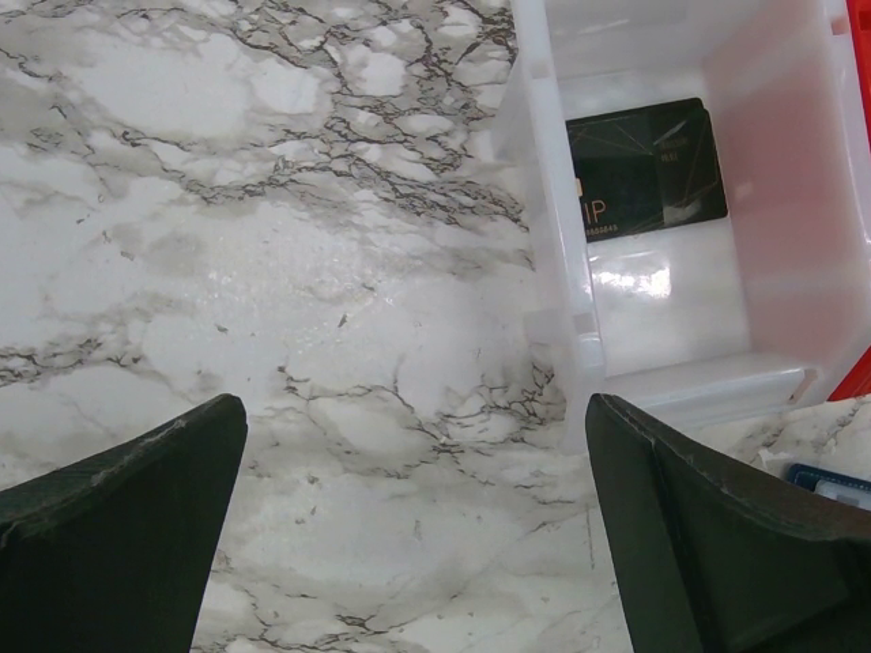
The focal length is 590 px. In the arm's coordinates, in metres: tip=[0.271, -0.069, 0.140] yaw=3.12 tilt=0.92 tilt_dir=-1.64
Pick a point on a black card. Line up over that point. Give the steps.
Black card: at (647, 170)
Going straight down, the gripper lands at: (411, 385)
Offset right in the picture ~ 0.112 m
Offset up in the picture ~ 0.103 m
Picture right, in the arm's axes = (cos(yaw), sin(yaw)) = (cos(3.12), sin(3.12)) = (-1.000, 0.022)
Picture up, in the arm's axes = (-sin(yaw), cos(yaw)) = (-0.022, -1.000)
Move = offset right * picture right + offset up * picture up = 0.112 * (-1.000, 0.022) + 0.103 * (-0.022, -1.000) = (-0.114, -0.101) m
Target = tip + move = (0.271, -0.069) + (-0.114, -0.101) = (0.157, -0.170) m
Length of the move = sqrt((-0.114)**2 + (-0.101)**2) = 0.152 m
Lined up already (within 0.02 m)? 0.152 >= 0.02, so no
